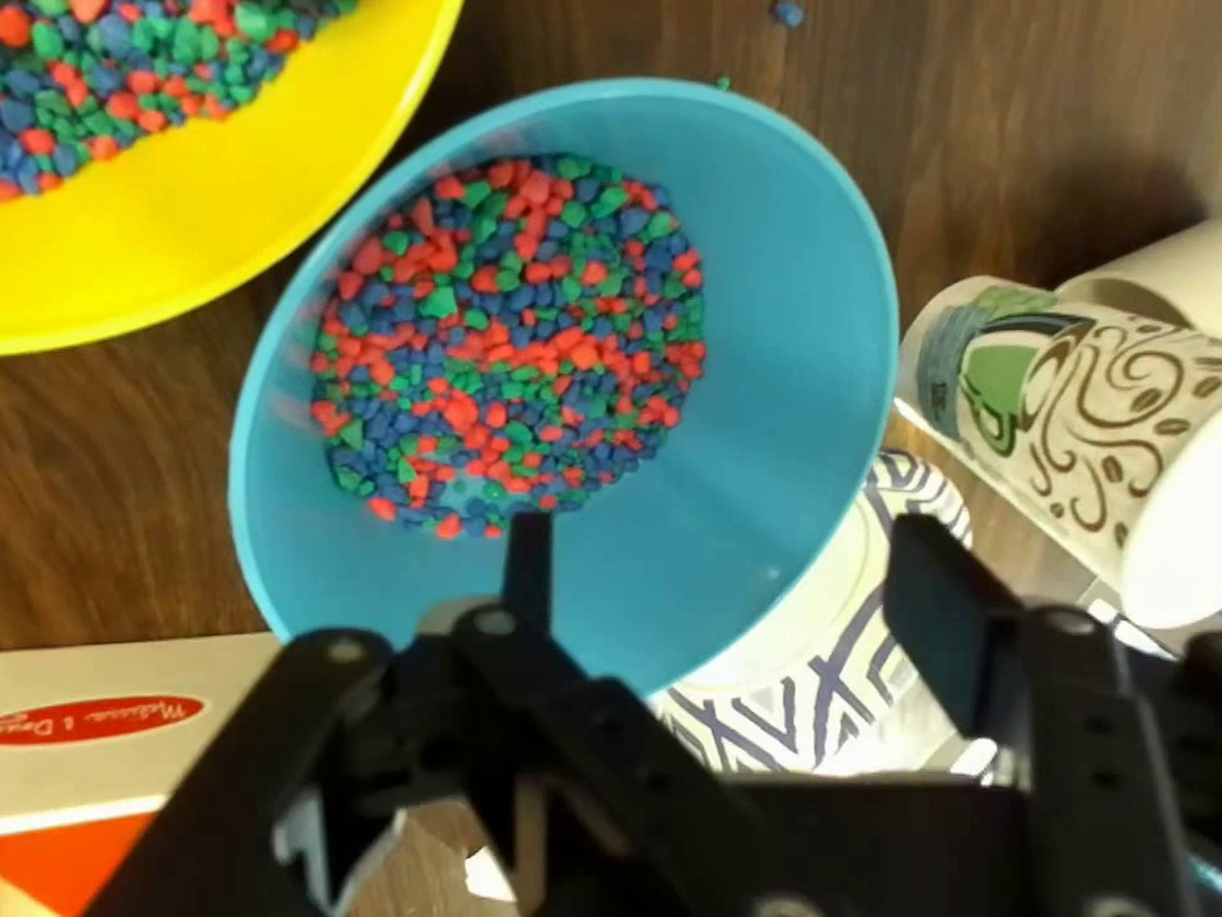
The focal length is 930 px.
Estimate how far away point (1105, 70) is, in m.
0.324
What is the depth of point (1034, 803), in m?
0.082
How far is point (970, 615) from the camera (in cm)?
13.3
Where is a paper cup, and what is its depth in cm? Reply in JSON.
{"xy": [1161, 441], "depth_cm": 24.8}
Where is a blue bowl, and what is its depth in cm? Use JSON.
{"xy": [686, 545], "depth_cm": 30.7}
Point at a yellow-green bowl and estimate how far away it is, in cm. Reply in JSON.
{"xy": [47, 271], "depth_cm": 17.4}
